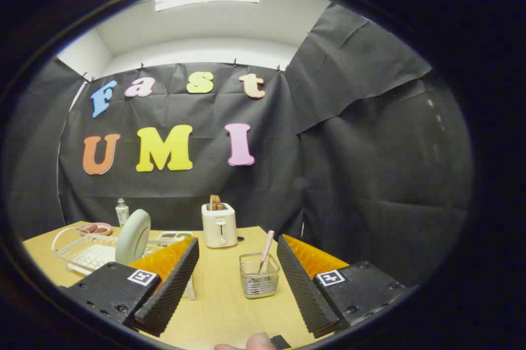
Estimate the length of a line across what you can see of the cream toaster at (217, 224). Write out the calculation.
True span ≈ 11.8 cm
Edge pixels: (203, 226), (235, 223)
Span in the image = sqrt((235 - 203)^2 + (226 - 223)^2) = 32 px
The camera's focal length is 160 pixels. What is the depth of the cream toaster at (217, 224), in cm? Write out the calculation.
Depth = focal length * true span / span in the image = 160 * 11.8 / 32 = 59.0 cm
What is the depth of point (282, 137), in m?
1.04
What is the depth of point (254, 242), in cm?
59.4
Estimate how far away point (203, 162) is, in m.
0.91
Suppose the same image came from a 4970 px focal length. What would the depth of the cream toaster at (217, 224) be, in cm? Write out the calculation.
Depth = focal length * true span / span in the image = 4970 * 11.8 / 32 = 1832.7 cm
